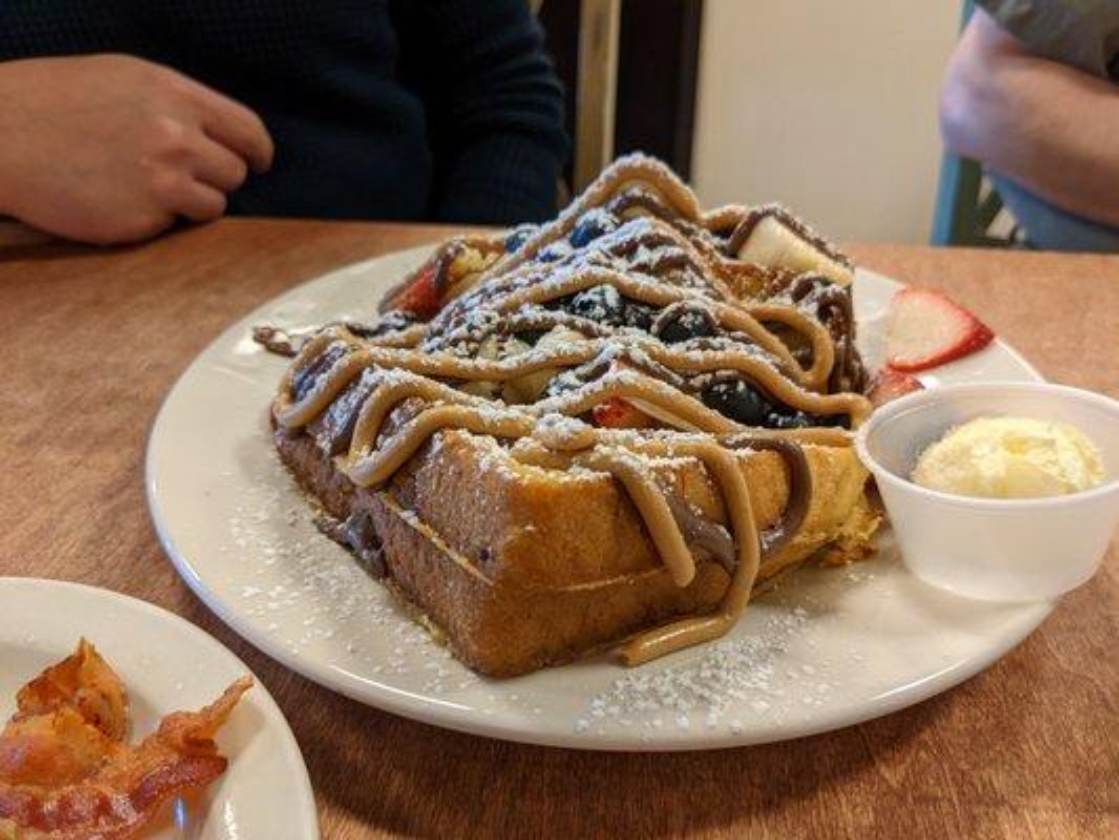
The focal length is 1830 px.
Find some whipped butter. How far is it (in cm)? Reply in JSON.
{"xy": [1010, 460], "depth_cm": 46.6}
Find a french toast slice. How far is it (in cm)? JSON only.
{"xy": [593, 425], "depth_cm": 48.5}
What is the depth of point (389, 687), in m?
0.426
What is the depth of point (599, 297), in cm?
53.8
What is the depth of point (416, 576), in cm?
46.6
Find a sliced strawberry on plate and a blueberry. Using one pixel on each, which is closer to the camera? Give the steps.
Sliced strawberry on plate: at (931, 330), depth ≈ 61.3 cm
Blueberry: at (737, 402), depth ≈ 50.9 cm
Compare the depths: 50.9 < 61.3
Answer: blueberry
